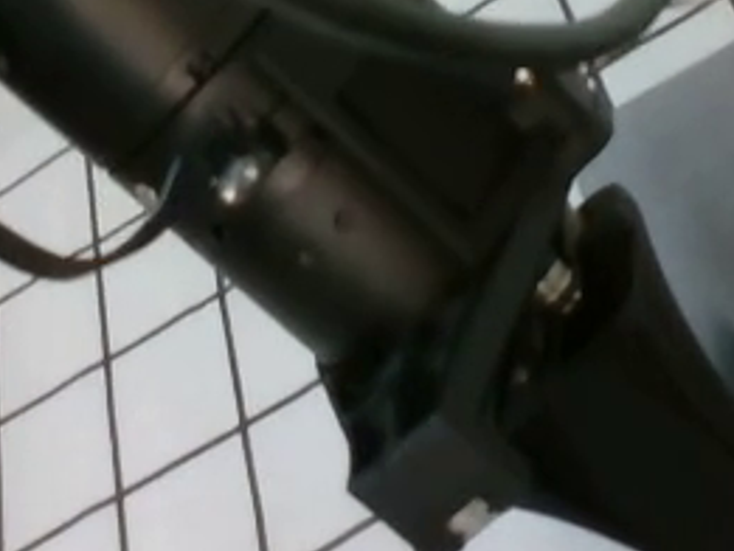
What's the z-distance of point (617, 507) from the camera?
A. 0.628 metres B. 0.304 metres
B. 0.304 metres
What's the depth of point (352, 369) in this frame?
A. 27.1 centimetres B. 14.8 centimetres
A. 27.1 centimetres
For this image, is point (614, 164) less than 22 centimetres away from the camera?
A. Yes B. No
B. No
